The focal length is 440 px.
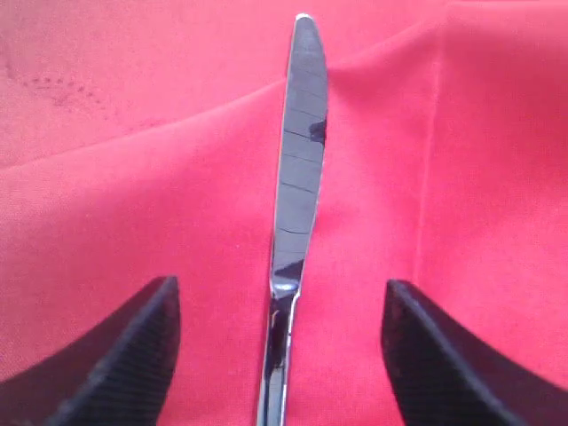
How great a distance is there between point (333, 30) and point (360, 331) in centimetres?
11.7

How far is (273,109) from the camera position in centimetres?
16.7

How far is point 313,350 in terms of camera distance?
0.16m

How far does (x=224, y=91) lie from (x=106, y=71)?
0.139ft

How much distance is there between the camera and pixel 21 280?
148 mm

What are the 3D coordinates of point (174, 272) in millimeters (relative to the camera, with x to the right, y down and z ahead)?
(-38, 28, 156)

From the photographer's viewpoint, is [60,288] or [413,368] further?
[60,288]

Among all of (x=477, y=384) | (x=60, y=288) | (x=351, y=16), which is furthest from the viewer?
(x=351, y=16)

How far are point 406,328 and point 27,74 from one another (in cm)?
14.8

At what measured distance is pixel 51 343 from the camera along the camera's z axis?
14.7cm

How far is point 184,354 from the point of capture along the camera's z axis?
154mm

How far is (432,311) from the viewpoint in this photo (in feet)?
0.32

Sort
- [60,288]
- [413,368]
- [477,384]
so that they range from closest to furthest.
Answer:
[477,384]
[413,368]
[60,288]

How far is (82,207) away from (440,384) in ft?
0.41

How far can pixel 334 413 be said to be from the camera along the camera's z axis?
0.16 metres

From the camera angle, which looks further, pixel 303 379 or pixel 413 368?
pixel 303 379

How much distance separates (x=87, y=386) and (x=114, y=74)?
0.395 ft

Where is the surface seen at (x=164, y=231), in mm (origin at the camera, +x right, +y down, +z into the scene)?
(-42, 14, 156)

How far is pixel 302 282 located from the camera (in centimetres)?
16.3

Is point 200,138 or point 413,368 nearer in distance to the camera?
point 413,368

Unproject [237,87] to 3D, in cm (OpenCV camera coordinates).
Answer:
(-1.7, -4.0, 16.5)

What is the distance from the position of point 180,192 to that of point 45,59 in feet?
0.22

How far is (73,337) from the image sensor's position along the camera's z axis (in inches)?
5.85
